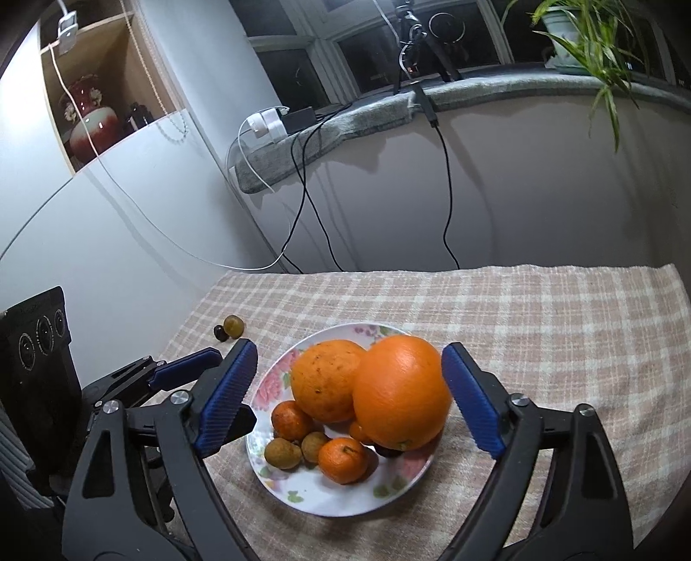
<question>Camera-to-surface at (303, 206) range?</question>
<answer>21.9 inches</answer>
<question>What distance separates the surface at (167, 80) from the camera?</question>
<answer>15.8 inches</answer>
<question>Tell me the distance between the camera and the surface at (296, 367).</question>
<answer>8.3 inches</answer>
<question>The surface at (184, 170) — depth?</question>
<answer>19.1 inches</answer>
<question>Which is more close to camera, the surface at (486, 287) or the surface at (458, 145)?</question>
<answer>the surface at (486, 287)</answer>
